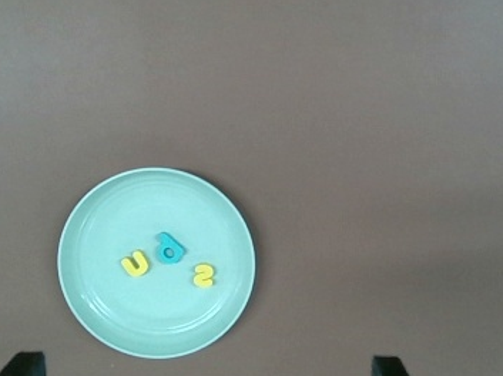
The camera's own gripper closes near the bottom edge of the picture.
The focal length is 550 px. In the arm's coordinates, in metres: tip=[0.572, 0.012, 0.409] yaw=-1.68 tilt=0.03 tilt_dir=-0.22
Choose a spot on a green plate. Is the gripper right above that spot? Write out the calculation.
Green plate: pixel (120, 315)
Where the gripper would land: (234, 190)
Gap right in the image ≈ -0.123 m
Gap up in the image ≈ -0.129 m
Image right, in the arm's axes = (cos(yaw), sin(yaw)) = (cos(-1.68), sin(-1.68)) = (-0.109, -0.994)
Image up, in the arm's axes = (-sin(yaw), cos(yaw)) = (0.994, -0.109)
Move = gap right * image right + gap up * image up = -0.123 * (-0.109, -0.994) + (-0.129) * (0.994, -0.109) = (-0.115, 0.136) m
Target = tip + move = (0.572, 0.012) + (-0.115, 0.136) = (0.457, 0.148) m
Length of the move = sqrt((-0.115)^2 + 0.136^2) = 0.178 m
Lined up (within 0.02 m)? 0.178 >= 0.02, so no
